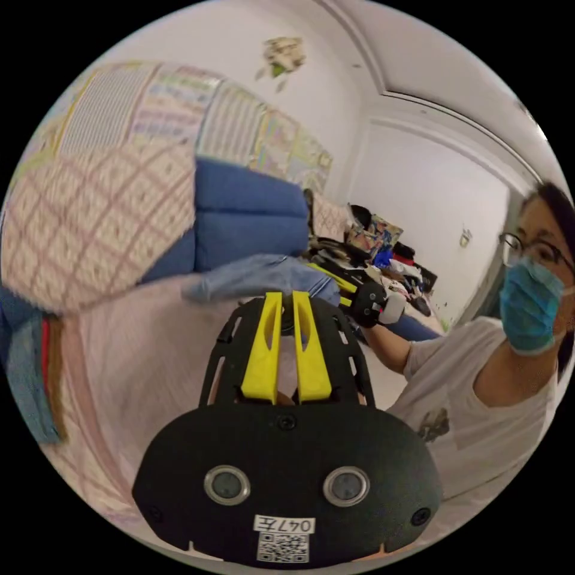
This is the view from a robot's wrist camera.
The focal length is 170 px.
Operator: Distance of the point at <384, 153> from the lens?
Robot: 2.30 metres
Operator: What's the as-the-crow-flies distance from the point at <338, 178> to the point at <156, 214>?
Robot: 3.17 metres
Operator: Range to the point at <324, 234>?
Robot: 2.01 metres
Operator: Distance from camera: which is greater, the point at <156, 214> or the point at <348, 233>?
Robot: The point at <348, 233>
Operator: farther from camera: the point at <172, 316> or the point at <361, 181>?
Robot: The point at <361, 181>
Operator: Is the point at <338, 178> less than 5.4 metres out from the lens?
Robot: Yes
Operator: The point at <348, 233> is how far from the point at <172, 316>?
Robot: 2.55 metres
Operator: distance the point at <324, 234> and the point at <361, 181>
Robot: 1.94 metres
